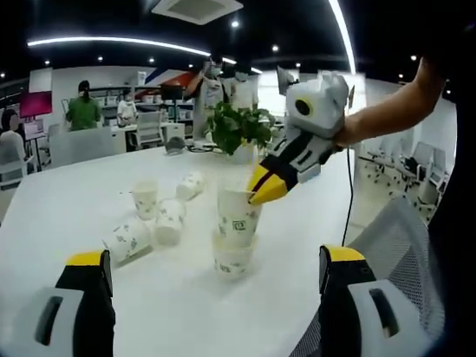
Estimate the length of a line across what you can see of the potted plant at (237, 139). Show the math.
Physical size ≈ 26.2 cm
Edge pixels: (234, 160), (243, 109)
Apparent size = √((243 - 234)² + (160 - 109)²) = 52 px
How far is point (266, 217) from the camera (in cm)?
46.2
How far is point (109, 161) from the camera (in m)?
0.945
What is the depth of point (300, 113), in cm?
21.2
